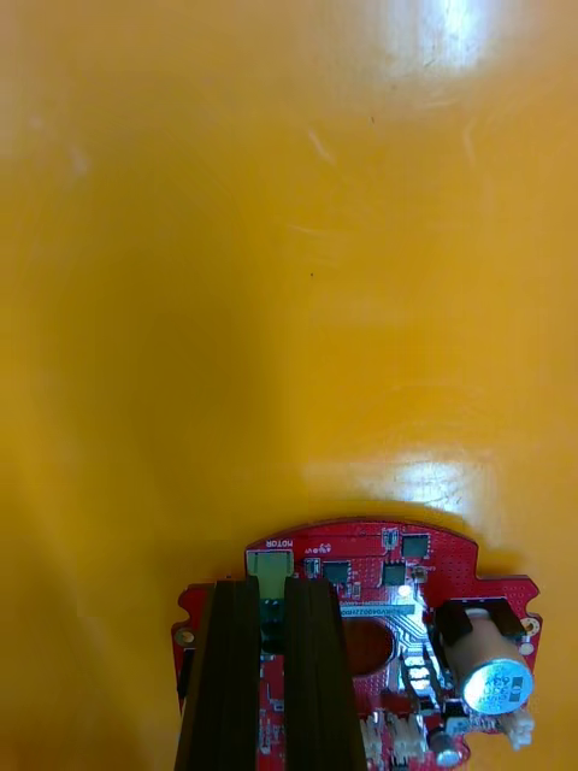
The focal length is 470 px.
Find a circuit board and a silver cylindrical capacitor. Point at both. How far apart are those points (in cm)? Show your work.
Circuit board: pixel (390, 587), depth ≈ 10.6 cm
Silver cylindrical capacitor: pixel (487, 670), depth ≈ 9.5 cm
Difference across the image ≈ 2.1 cm
Depth difference = 10.6 − 9.5 = 1.1 cm
Total distance = √(difference across the image² + depth difference²) = √(2.1² + 1.1²) = 2.4 cm
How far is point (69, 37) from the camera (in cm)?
7.0
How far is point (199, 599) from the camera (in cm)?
11.2
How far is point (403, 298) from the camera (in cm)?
8.5
